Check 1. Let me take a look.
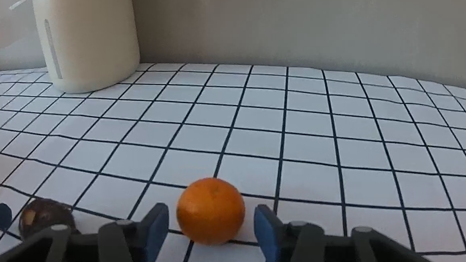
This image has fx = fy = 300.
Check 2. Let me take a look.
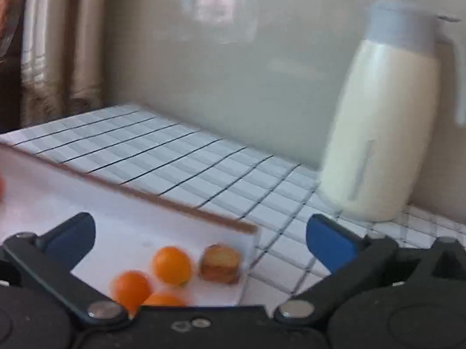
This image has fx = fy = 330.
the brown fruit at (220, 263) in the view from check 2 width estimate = 3.5 centimeters
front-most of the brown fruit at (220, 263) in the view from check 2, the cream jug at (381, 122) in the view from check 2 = the brown fruit
